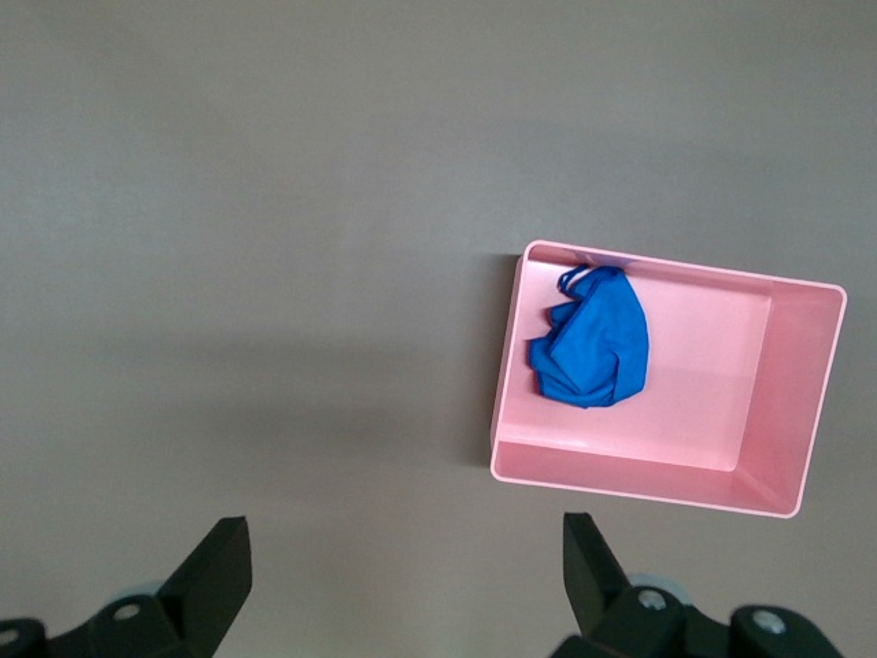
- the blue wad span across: 12.2 centimetres
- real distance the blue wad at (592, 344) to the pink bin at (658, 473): 17.5 centimetres
